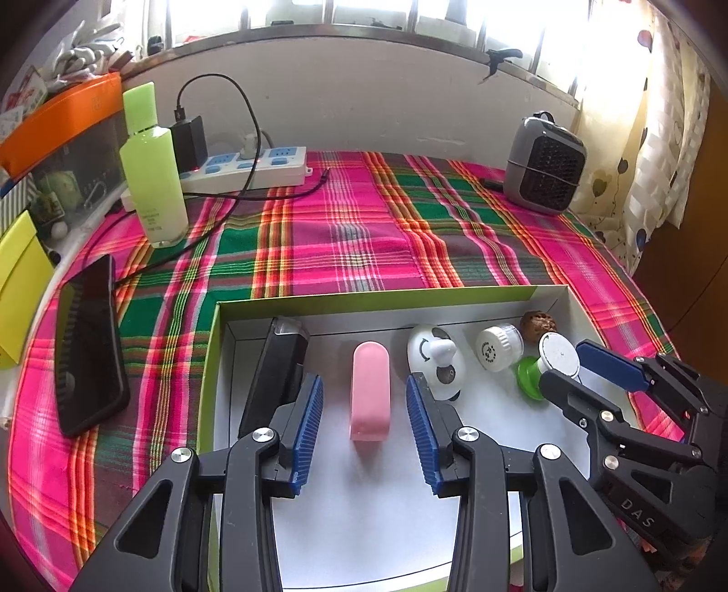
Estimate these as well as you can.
The point at [280, 470] has a depth from the camera of 6.9 centimetres.
The point at [542, 407] appears at a camera distance of 14.7 centimetres.
Of the point at [478, 359] and the point at [493, 125], the one nearer the lens is the point at [478, 359].
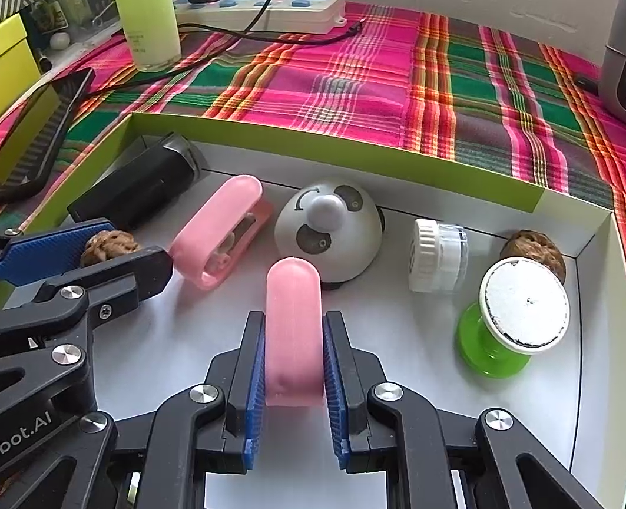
The point at [313, 414] has a depth from the camera of 11.5 centimetres.
The point at [261, 263] appears at a camera distance of 15.0 centimetres.
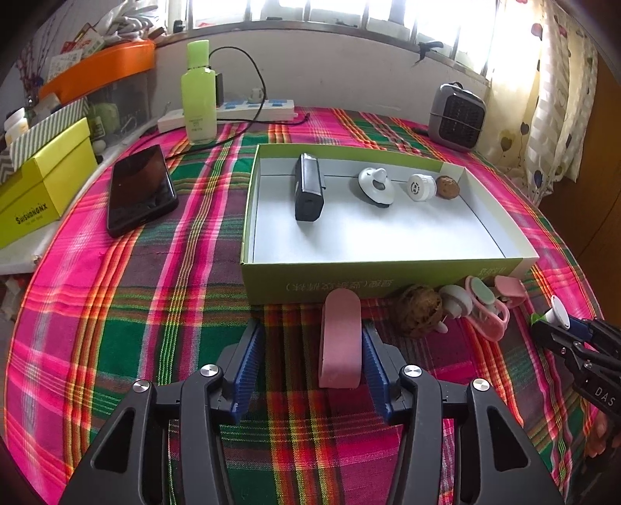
The point at [361, 91] has a depth from the camera of 48.4 centimetres.
The point at [388, 200] appears at a camera distance of 20.1 centimetres.
